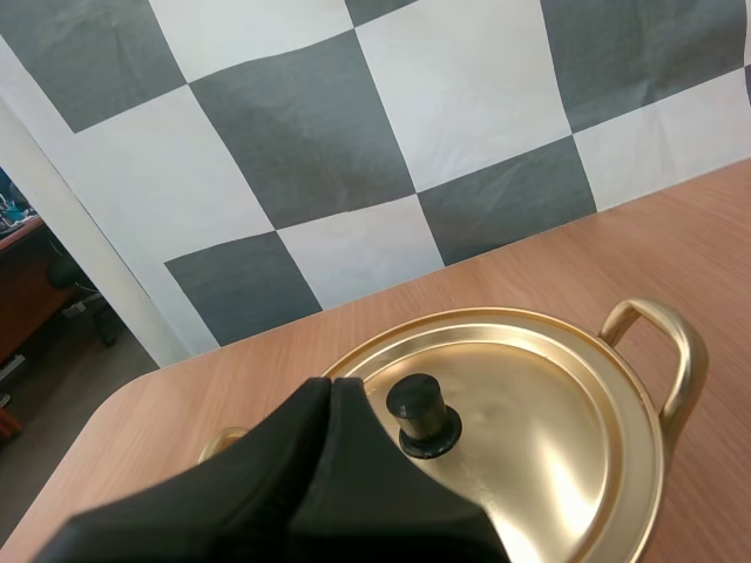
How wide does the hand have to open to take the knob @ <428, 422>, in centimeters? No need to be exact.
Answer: 2
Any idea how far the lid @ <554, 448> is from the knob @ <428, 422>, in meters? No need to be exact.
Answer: 0.05
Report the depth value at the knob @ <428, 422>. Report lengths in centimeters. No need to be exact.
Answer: 18
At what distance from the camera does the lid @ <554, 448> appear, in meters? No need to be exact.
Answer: 0.18
